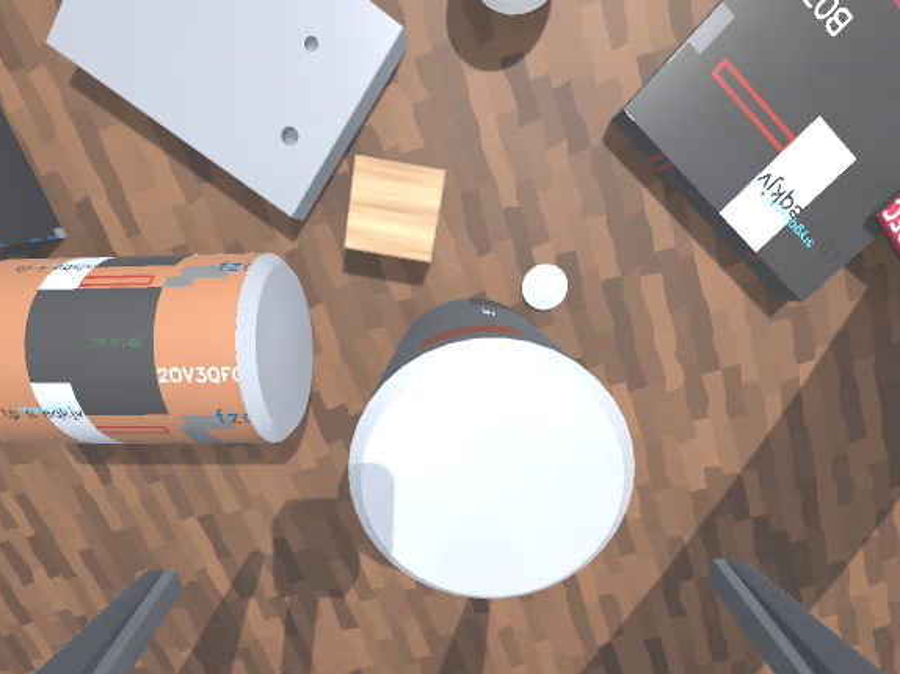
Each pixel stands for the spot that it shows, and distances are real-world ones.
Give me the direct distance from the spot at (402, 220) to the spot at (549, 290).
73 mm
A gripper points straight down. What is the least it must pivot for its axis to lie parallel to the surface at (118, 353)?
79 degrees
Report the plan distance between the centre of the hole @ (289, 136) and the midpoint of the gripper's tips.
124 mm
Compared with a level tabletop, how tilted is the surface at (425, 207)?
0 degrees
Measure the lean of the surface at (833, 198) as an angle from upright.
90 degrees
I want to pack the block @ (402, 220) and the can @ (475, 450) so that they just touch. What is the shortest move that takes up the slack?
19 mm
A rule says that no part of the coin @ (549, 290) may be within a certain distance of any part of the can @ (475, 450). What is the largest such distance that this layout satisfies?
6 mm
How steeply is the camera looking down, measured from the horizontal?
80 degrees
